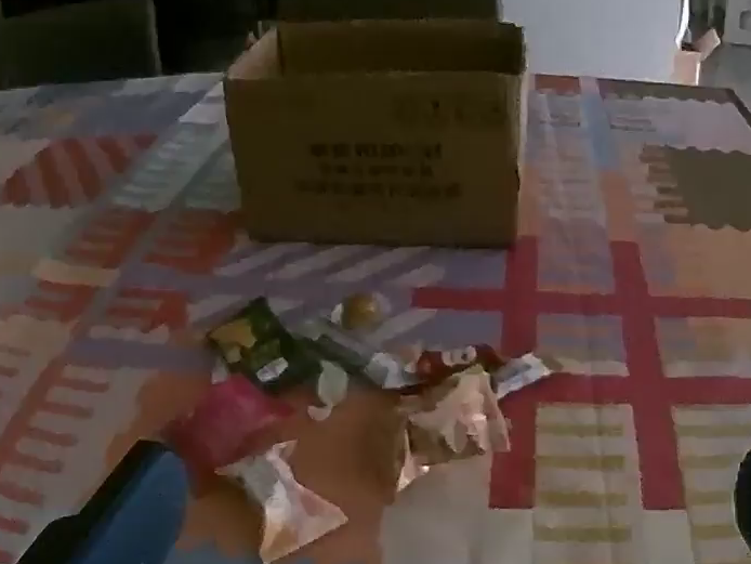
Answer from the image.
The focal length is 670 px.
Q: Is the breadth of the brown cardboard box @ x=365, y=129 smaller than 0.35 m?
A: Yes.
